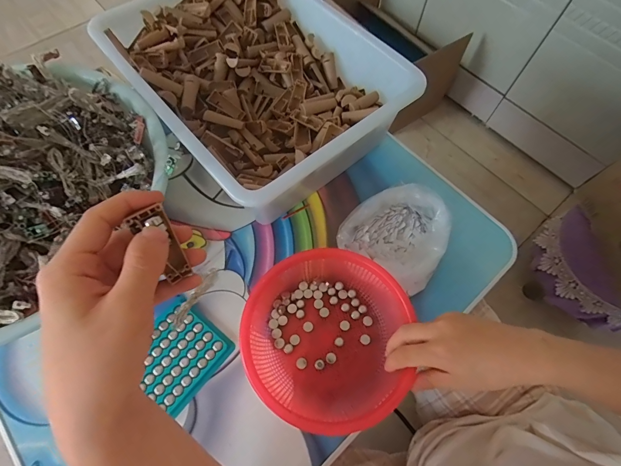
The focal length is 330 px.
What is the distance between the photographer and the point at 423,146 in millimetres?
1155

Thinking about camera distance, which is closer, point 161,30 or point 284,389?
point 284,389

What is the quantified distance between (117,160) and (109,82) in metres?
0.107

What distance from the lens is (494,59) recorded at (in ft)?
3.274

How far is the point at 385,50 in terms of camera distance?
426 millimetres

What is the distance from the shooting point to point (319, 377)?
0.362m

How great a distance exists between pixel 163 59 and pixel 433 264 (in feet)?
1.418

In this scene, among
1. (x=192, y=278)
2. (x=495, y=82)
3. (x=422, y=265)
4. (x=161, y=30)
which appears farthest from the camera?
(x=495, y=82)

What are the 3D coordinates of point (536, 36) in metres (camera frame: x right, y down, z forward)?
(0.591, -0.515, 0.867)

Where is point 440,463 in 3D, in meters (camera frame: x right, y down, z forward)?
(0.154, 0.271, 0.390)

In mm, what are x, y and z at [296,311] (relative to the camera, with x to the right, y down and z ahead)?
(-16, 92, 391)

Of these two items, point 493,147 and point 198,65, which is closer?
point 198,65

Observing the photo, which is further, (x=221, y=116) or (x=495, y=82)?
(x=495, y=82)

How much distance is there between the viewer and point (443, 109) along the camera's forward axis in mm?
1193

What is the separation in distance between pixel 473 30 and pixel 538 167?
473 millimetres

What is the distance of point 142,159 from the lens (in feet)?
1.112

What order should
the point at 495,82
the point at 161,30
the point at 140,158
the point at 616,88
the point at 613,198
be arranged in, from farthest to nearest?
the point at 495,82, the point at 616,88, the point at 613,198, the point at 161,30, the point at 140,158

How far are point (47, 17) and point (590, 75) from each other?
1.873m

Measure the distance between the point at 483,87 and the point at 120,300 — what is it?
123.7 cm

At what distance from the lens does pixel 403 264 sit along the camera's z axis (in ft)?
1.316

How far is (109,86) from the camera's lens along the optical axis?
0.391m

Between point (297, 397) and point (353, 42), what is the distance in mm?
459

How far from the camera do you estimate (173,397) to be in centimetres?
34.8
